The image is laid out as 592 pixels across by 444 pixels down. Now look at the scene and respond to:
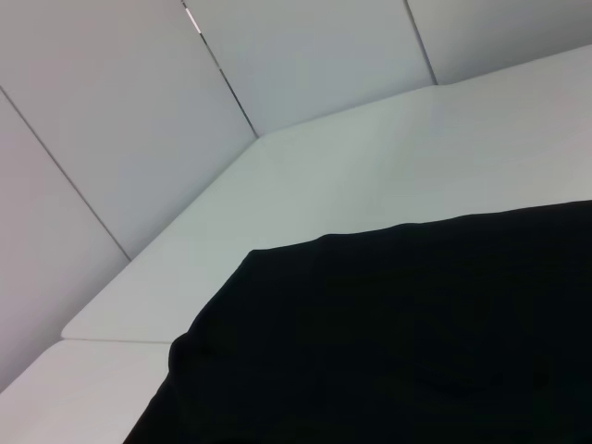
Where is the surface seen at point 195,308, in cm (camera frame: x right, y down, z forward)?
(-12.8, 10.2, 67.8)

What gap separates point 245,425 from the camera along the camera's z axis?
18.05 inches

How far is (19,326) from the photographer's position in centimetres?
82.0

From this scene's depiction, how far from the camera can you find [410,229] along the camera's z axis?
58.4 centimetres

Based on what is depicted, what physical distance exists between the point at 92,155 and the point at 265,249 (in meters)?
0.375

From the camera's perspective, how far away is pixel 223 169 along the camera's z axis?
111.1cm

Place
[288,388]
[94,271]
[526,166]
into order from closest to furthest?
[288,388] → [526,166] → [94,271]

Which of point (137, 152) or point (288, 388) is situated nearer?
point (288, 388)

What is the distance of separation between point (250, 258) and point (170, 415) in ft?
0.801

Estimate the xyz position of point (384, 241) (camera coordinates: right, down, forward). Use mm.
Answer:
(87, 19, 589)

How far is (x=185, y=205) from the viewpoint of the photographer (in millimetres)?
1043

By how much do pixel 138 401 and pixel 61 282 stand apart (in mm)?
373

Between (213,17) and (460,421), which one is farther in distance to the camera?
(213,17)

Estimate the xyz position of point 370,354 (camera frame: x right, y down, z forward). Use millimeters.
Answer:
(56, 107, 460)

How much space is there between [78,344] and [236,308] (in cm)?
27.0

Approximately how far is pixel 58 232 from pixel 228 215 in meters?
0.260

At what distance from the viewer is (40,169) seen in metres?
0.850

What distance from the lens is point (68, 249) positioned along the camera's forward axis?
2.881ft

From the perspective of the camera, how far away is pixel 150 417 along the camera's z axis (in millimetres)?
527

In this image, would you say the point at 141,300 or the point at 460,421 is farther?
the point at 141,300

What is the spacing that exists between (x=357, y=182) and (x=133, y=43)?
0.495 metres

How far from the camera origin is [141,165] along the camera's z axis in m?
0.979

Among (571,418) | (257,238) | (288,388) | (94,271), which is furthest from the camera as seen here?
(94,271)
